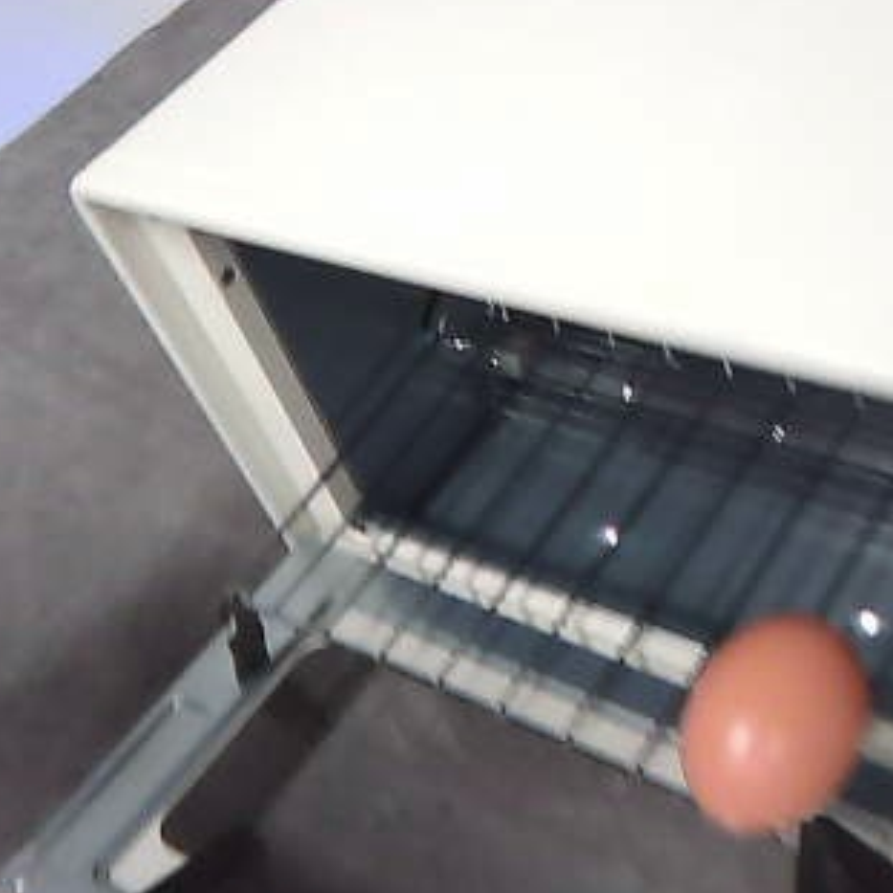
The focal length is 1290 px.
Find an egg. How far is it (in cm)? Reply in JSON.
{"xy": [776, 713], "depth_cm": 33.6}
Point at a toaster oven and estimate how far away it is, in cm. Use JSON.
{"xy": [650, 262], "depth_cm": 28.1}
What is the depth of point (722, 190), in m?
0.29
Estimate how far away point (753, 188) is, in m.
0.29
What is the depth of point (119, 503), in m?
0.58
